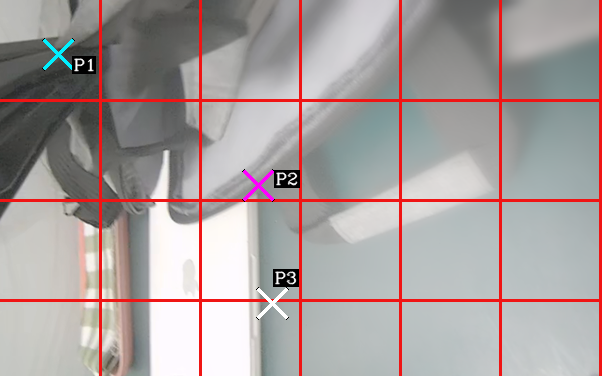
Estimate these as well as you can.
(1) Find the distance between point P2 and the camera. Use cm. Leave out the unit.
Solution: 23.5
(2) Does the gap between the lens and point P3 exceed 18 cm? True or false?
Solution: True.
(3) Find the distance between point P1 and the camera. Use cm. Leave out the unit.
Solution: 21.2
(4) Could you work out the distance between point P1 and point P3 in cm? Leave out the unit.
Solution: 20.1
